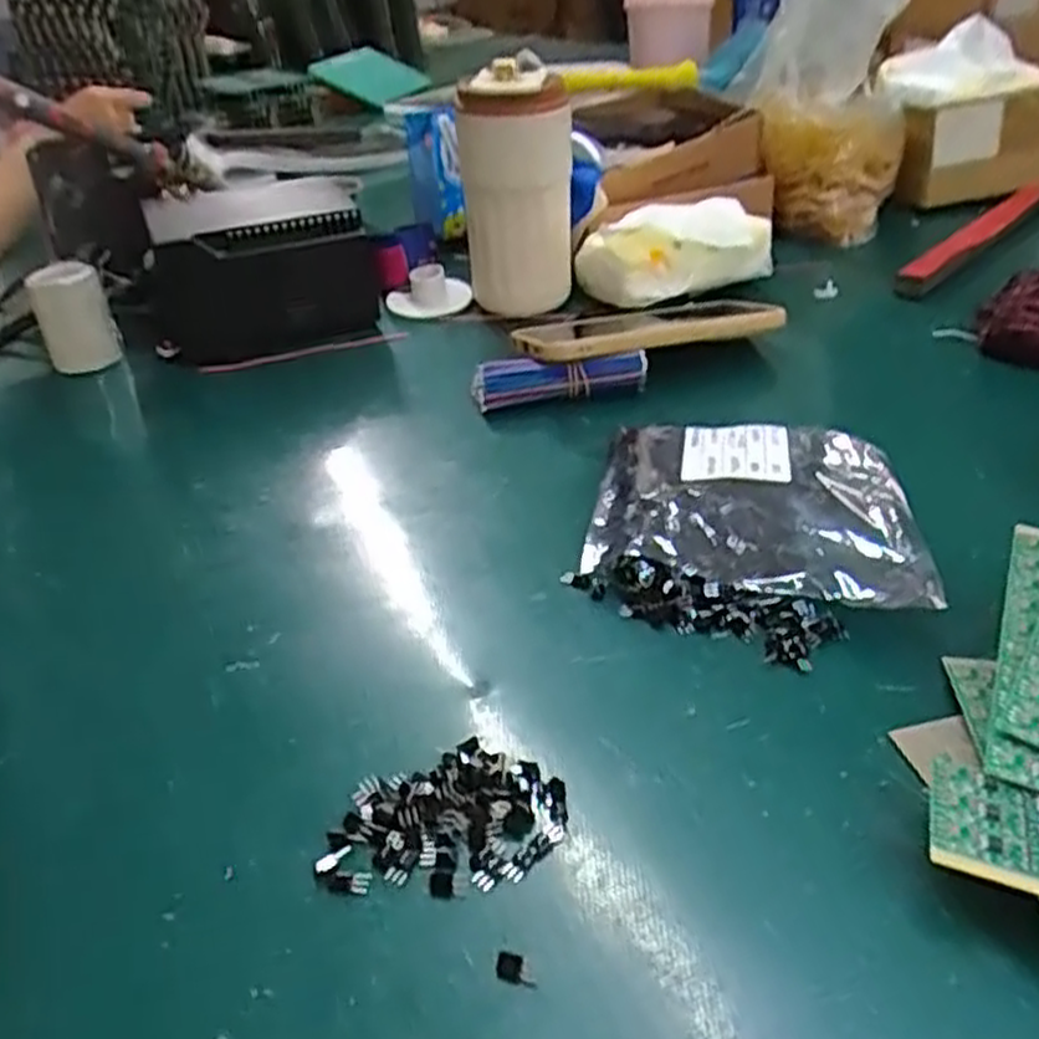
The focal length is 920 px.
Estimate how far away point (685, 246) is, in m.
0.639
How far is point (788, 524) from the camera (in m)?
0.419
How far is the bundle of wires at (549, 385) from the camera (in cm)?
56.5
